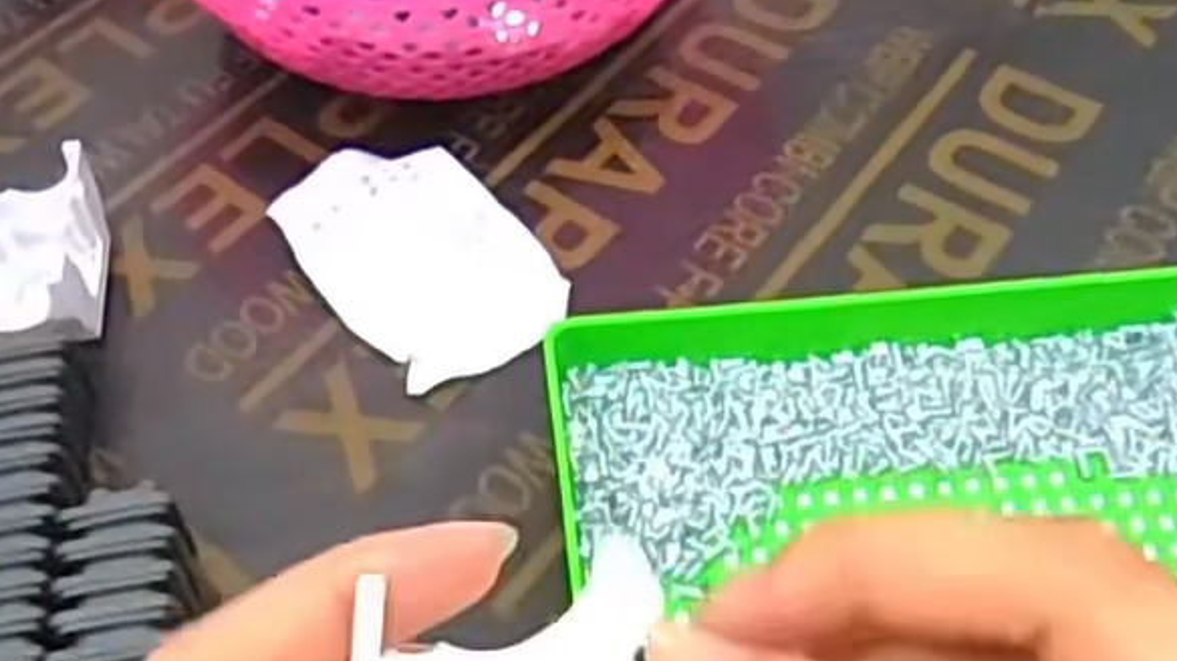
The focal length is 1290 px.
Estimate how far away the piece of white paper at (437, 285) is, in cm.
40.3
